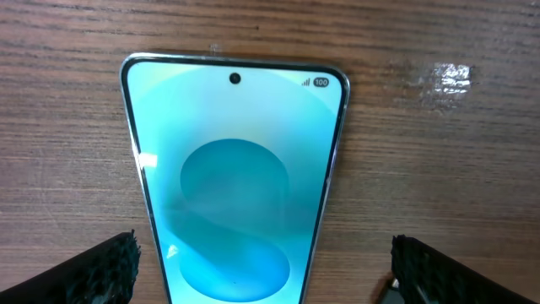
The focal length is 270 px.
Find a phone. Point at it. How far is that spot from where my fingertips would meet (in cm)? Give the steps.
Where the fingertips would meet: pixel (267, 249), depth ≈ 9.5 cm
Phone: pixel (234, 119), depth ≈ 9.0 cm
Forward = object depth - fingertip depth = 9.0 - 9.5 = -0.5 cm
Right of the fingertips ≈ -1.1 cm
Down from the fingertips ≈ -4.5 cm
Total distance = sqrt(forward^2 + right^2 + down^2) = sqrt((-0.5)^2 + (-1.1)^2 + (-4.5)^2) = 4.7 cm
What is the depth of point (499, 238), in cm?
13.1
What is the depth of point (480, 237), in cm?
13.0
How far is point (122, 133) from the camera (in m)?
0.10
